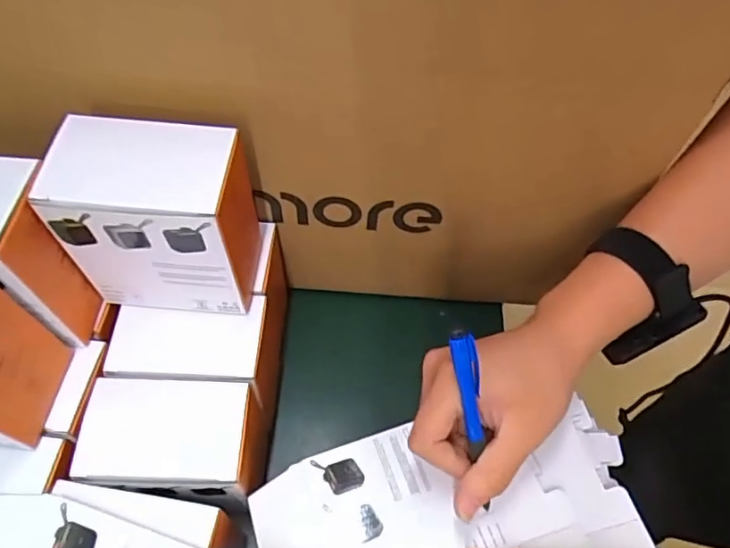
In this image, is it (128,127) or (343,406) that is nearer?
(128,127)

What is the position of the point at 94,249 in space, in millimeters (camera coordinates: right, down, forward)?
(-155, -14, 326)

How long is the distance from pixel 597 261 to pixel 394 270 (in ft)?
0.57

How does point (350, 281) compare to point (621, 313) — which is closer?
point (621, 313)

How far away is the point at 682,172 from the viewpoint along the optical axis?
1.156 feet

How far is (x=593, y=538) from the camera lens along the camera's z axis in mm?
347

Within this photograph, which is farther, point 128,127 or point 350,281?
point 350,281

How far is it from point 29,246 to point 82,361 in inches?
3.13

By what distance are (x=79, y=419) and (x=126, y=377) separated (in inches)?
1.42

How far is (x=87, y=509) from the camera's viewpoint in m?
0.32

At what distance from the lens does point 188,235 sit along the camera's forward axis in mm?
308

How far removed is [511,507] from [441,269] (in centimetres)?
19.9

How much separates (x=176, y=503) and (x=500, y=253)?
11.75 inches

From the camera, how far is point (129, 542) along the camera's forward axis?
0.31 m

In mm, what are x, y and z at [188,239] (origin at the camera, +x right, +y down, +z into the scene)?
(-97, -19, 312)

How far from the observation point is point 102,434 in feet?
1.13

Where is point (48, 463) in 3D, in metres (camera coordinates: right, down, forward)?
(-0.186, 0.111, 0.332)

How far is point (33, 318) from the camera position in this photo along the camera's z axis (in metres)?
0.32

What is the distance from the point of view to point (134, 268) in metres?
0.34

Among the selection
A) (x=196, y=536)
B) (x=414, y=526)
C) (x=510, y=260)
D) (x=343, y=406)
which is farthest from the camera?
(x=343, y=406)

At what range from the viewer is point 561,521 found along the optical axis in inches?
13.73

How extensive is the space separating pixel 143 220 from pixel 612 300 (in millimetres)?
277

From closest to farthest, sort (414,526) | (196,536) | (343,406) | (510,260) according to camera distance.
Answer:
(196,536)
(414,526)
(510,260)
(343,406)
